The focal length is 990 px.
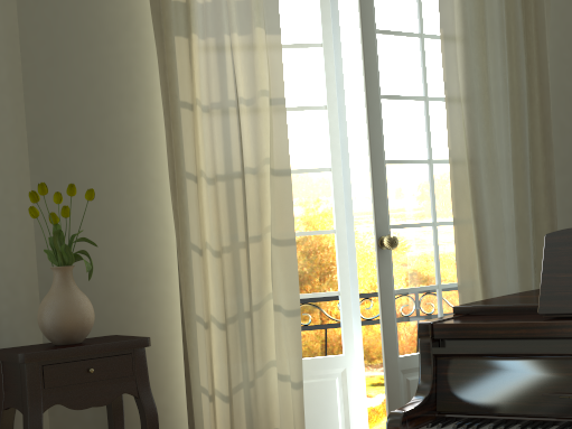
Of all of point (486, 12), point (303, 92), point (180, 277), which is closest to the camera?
point (180, 277)

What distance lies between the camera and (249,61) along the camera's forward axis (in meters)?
4.11

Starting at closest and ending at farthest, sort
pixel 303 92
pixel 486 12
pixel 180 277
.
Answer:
pixel 180 277 → pixel 486 12 → pixel 303 92

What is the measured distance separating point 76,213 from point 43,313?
0.57 meters

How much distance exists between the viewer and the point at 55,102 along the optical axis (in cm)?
412

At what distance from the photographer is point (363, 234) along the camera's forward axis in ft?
38.8

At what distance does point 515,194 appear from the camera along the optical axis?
435 centimetres

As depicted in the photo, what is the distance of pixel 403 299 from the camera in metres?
4.44

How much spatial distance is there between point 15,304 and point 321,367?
1.44 metres

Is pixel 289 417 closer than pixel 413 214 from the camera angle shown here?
Yes

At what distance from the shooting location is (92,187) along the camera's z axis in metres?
4.14

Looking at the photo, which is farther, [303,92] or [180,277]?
[303,92]

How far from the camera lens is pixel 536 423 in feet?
9.35

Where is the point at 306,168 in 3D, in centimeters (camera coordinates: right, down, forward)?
(9, -21, 463)

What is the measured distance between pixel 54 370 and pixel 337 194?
165 centimetres

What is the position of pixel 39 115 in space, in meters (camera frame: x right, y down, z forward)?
(-1.01, -0.40, 4.11)

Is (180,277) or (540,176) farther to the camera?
(540,176)

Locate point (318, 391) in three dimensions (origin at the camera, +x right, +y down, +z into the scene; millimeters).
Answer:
(151, 822, 4576)

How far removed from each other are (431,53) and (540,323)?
80.1 inches

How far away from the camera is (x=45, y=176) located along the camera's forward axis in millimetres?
4103

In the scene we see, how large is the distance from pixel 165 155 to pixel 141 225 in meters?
0.31

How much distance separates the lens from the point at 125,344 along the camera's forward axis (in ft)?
12.2

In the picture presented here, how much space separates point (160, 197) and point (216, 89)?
516mm
